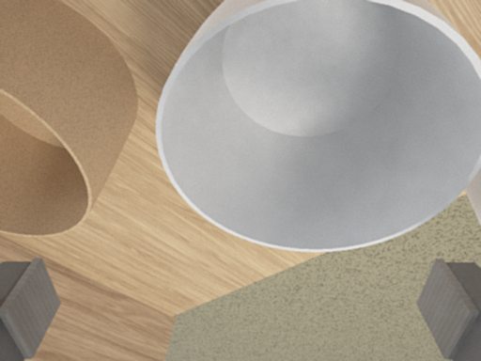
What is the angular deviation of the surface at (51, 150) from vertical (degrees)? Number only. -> 4
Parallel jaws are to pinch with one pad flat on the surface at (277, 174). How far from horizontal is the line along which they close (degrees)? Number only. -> 11
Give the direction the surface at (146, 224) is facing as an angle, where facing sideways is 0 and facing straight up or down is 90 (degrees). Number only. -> 90
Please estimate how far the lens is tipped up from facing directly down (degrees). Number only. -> 45
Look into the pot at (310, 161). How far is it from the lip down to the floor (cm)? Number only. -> 14.0
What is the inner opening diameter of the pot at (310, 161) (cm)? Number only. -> 21.2
